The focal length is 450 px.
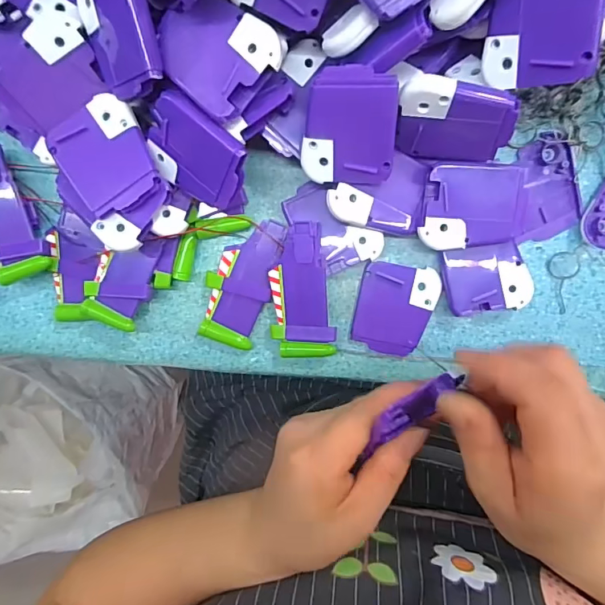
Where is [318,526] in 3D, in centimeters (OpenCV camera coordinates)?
(0.8, 11.6, 23.4)

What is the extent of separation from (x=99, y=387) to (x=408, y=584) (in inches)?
23.56

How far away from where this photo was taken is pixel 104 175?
0.859ft

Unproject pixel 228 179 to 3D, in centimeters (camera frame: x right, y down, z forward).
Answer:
(-4.2, -6.9, 25.5)

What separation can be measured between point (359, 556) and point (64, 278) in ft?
0.866

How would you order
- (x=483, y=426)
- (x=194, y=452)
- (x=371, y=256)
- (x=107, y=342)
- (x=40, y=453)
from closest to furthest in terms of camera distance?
1. (x=483, y=426)
2. (x=371, y=256)
3. (x=107, y=342)
4. (x=194, y=452)
5. (x=40, y=453)

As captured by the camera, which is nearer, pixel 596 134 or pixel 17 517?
pixel 596 134

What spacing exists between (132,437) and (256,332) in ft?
1.617

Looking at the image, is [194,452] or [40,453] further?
[40,453]

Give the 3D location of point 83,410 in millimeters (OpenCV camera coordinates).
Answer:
(-318, 157, 656)

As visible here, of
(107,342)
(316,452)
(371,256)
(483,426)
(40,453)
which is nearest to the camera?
(483,426)

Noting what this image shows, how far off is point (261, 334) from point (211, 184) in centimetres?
11.1

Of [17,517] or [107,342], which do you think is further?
[17,517]

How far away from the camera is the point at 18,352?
1.103ft

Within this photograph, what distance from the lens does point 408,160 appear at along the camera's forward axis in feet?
0.942

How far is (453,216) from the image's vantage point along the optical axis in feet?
0.914

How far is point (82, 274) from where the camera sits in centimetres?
30.8

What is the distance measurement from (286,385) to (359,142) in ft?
0.917

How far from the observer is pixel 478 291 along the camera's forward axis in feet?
0.968

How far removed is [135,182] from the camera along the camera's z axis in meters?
0.261

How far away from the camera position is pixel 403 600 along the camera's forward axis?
0.239 m

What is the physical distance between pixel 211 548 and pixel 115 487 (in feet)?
1.861

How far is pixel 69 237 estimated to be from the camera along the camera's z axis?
0.313 meters
